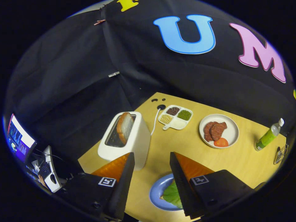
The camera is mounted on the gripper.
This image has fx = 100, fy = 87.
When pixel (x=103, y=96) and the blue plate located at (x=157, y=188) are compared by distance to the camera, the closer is the blue plate located at (x=157, y=188).
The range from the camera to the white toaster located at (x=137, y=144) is 30.4 cm.
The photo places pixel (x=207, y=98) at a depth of 55.5 cm.
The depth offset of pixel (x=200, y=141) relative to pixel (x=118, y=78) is -56.3 cm.
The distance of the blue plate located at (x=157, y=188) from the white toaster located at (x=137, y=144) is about 19.8 cm.
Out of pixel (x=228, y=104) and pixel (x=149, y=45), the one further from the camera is pixel (x=149, y=45).
